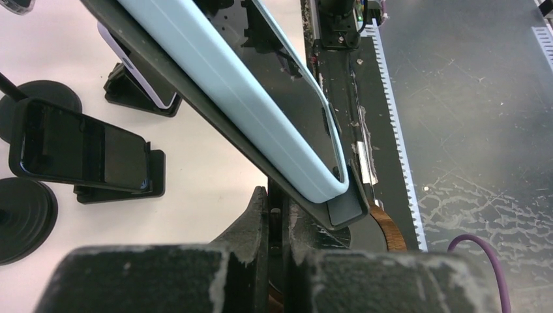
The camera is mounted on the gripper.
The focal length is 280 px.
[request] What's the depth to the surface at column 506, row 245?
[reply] It's 16 inches away.
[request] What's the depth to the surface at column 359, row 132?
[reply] It's 18 inches away.
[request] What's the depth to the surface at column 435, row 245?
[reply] It's 16 inches away.
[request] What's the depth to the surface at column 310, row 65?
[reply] It's 20 inches away.
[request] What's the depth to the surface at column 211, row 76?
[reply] It's 3 inches away.
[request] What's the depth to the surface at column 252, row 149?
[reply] It's 3 inches away.
